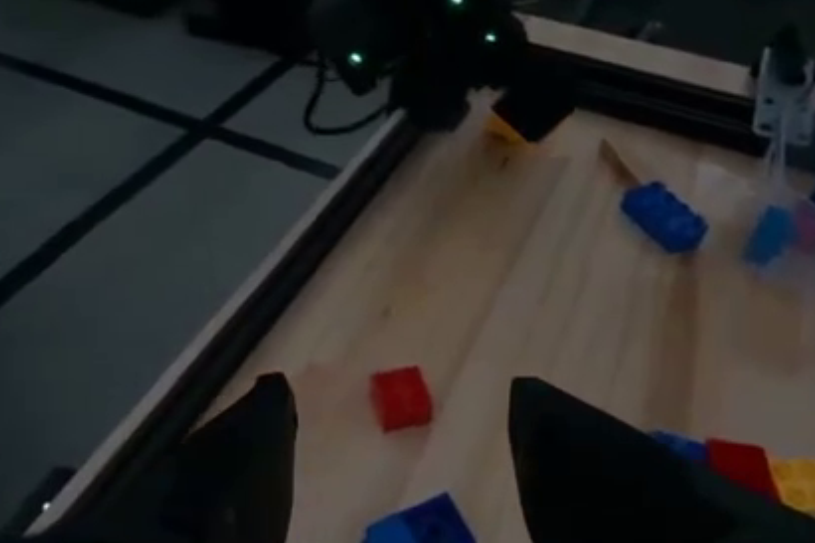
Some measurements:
Work out whether the red block at (398, 388) or the small blue block at (662, 215) is the more distant one.
Options: the red block | the small blue block
the small blue block
1 centimetre wide hole, the red block at (398, 388) pass or not
Options: No | Yes
No
